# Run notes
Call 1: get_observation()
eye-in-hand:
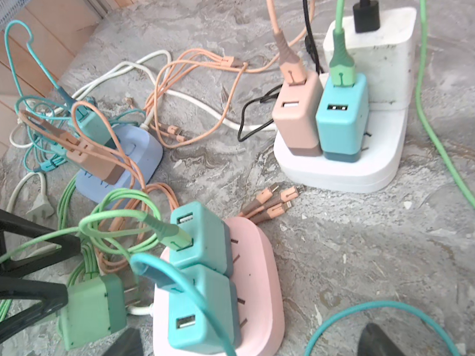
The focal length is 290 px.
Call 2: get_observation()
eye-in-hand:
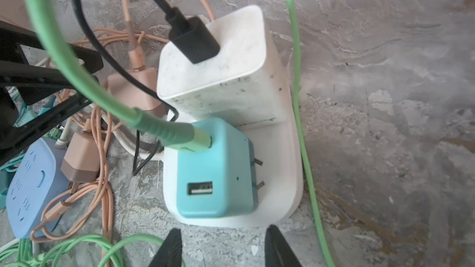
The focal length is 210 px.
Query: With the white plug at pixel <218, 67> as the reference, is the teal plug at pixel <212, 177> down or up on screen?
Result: Down.
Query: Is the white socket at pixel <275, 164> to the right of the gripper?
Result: Yes.
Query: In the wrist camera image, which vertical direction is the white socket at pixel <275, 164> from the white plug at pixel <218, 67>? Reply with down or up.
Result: Down.
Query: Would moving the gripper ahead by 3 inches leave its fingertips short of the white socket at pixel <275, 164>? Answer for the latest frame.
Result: No.
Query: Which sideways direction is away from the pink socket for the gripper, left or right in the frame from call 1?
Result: Left.
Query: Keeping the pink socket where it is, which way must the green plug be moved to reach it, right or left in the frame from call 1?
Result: Right.
